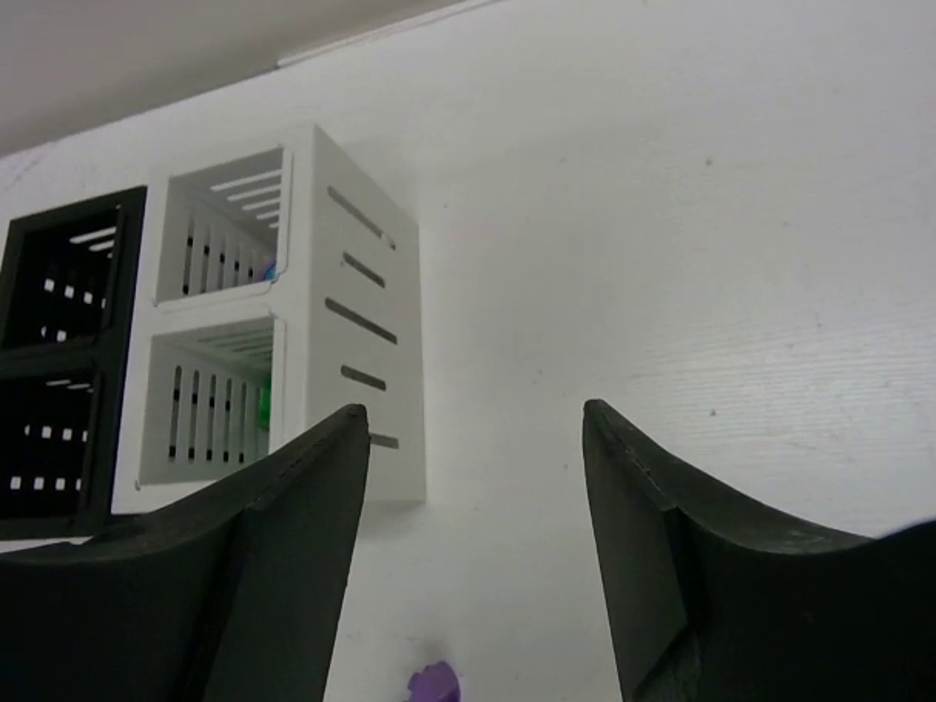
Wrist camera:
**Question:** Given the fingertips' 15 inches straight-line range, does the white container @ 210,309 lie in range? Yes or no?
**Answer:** Yes.

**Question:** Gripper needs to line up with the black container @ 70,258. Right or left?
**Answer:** Left.

